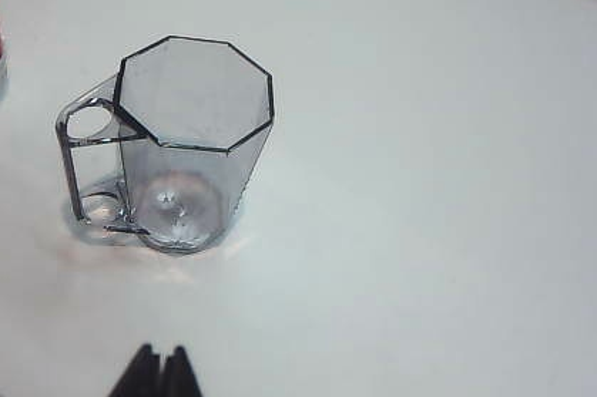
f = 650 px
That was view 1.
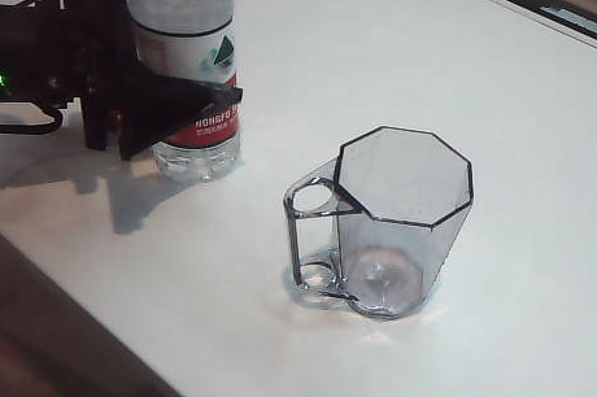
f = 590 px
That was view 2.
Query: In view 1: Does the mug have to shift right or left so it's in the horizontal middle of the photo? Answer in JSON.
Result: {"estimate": "right"}
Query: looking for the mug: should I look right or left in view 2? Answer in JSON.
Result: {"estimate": "right"}
